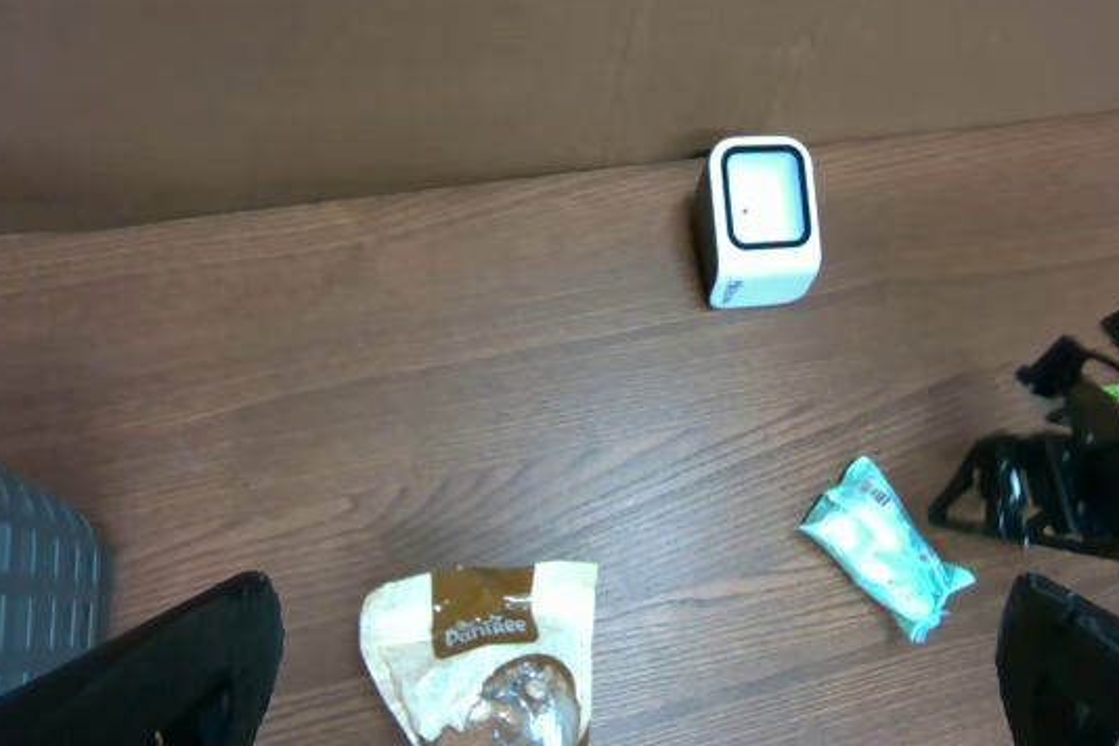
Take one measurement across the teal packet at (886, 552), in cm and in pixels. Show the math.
True size ≈ 6.5 cm
Edges: (856, 583), (915, 523)
Size in pixels = √((915 − 856)² + (583 − 523)²) = 84 px
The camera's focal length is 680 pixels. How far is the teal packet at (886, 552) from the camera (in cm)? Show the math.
Distance from the camera = focal length × true size / size in pixels = 680 × 6.5 / 84 = 52.6 cm
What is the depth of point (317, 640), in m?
0.463
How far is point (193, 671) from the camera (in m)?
0.078
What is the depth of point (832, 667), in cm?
50.9
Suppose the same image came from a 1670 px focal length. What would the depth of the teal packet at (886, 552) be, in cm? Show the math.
Distance from the camera = focal length × true size / size in pixels = 1670 × 6.5 / 84 = 129.2 cm
